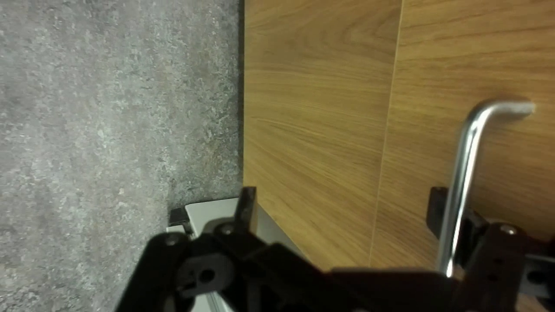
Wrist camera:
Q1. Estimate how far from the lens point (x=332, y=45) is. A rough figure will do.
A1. 39 cm

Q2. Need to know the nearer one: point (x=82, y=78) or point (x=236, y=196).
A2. Point (x=82, y=78)

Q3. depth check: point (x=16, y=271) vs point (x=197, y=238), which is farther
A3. Point (x=16, y=271)

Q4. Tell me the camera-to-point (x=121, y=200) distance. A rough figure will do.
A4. 78 cm

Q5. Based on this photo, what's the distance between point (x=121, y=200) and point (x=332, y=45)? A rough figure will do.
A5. 64 cm

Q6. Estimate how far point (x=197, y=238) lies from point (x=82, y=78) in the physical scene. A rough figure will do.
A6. 72 cm

